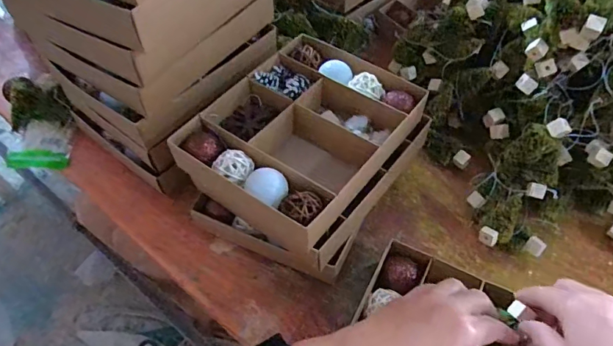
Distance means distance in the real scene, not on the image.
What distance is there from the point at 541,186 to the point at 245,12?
1.196 feet

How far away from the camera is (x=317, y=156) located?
0.46 m

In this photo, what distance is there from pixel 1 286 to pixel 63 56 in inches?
37.61

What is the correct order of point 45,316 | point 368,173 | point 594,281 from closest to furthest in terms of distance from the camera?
point 368,173 < point 594,281 < point 45,316

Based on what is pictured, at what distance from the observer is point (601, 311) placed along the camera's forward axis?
1.023 ft

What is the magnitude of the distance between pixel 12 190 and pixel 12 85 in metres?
1.03

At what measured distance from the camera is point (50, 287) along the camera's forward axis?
118.6 cm

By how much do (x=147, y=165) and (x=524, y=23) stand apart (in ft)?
1.43

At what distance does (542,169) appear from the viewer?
483 millimetres

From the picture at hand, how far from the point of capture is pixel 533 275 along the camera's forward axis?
1.522 feet

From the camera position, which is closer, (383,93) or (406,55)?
(383,93)

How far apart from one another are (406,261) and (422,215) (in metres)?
0.09

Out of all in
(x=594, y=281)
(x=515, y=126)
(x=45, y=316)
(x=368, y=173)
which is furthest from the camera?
(x=45, y=316)

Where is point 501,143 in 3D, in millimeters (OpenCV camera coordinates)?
(220, -33, 506)

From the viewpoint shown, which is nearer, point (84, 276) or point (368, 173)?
point (368, 173)

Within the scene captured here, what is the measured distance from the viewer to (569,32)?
0.45m

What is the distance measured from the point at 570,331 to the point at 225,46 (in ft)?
1.32

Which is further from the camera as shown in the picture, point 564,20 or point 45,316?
point 45,316

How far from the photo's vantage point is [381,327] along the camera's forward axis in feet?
1.02

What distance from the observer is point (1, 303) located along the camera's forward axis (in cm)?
111.7

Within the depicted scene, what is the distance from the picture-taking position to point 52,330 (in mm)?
1128

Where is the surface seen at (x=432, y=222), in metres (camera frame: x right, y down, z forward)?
(0.143, 0.056, 0.508)

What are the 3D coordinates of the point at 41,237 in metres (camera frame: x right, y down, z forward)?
(-0.771, 0.187, 1.307)
